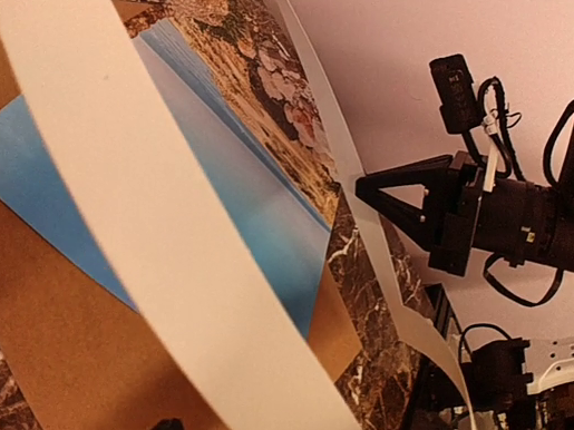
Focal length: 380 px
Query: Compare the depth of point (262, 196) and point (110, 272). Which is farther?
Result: Point (262, 196).
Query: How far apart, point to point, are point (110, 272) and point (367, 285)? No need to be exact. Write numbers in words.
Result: Three hundred thirteen millimetres.
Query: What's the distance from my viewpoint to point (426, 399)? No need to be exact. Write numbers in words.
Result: Four hundred fifty-three millimetres.
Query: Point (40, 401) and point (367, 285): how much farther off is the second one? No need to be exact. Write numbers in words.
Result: Two hundred ninety-three millimetres.
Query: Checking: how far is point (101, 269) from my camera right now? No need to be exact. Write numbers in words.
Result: Two hundred twelve millimetres.
